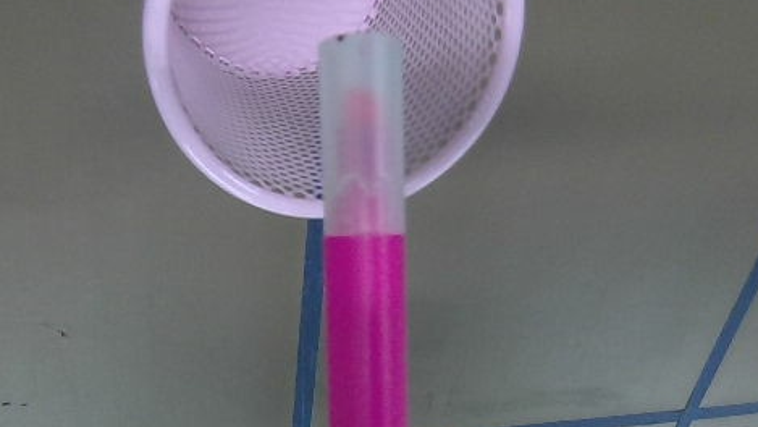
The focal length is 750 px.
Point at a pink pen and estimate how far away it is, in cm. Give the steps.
Pixel: (362, 83)
Edges: (329, 366), (406, 365)
Size in pixels = sqrt((406 - 329)^2 + (366 - 365)^2) = 77 px
Actual size ≈ 1.5 cm
Distance from the camera = focal length * actual size / size in pixels = 750 * 1.5 / 77 = 14.6 cm
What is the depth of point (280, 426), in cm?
38.6
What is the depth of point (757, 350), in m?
0.43
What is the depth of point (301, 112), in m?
0.25
